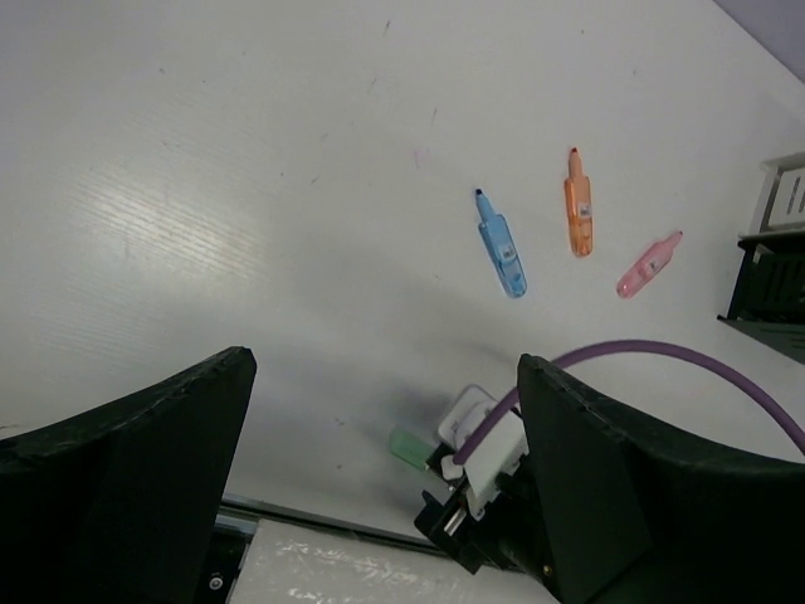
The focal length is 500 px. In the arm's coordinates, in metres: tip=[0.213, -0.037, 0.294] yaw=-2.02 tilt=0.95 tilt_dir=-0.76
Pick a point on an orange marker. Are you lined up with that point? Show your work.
Orange marker: pixel (576, 185)
Spot straight below the gripper: (261, 327)
Error right in the image: about 0.316 m
Error up in the image: about 0.146 m
Image right, in the arm's axes = (cos(yaw), sin(yaw)) = (cos(-2.02), sin(-2.02)) = (-0.434, -0.901)
Image up, in the arm's axes = (-sin(yaw), cos(yaw)) = (0.901, -0.434)
Move = error right * image right + error up * image up = 0.316 * (-0.434, -0.901) + 0.146 * (0.901, -0.434) = (-0.006, -0.348) m
New position = tip + move = (0.213, -0.037) + (-0.006, -0.348) = (0.207, -0.385) m
Length of the move = sqrt((-0.006)^2 + (-0.348)^2) = 0.348 m
Lined up (within 0.02 m)? 0.348 >= 0.02, so no
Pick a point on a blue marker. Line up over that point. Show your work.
Blue marker: pixel (493, 227)
Spot straight below the gripper: (261, 327)
Error right in the image: about 0.216 m
Error up in the image: about 0.095 m
Image right, in the arm's axes = (cos(yaw), sin(yaw)) = (cos(-2.02), sin(-2.02)) = (-0.434, -0.901)
Image up, in the arm's axes = (-sin(yaw), cos(yaw)) = (0.901, -0.434)
Move = error right * image right + error up * image up = 0.216 * (-0.434, -0.901) + 0.095 * (0.901, -0.434) = (-0.008, -0.236) m
New position = tip + move = (0.213, -0.037) + (-0.008, -0.236) = (0.205, -0.273) m
Length of the move = sqrt((-0.008)^2 + (-0.236)^2) = 0.236 m
Lined up already (within 0.02 m)? 0.236 >= 0.02, so no
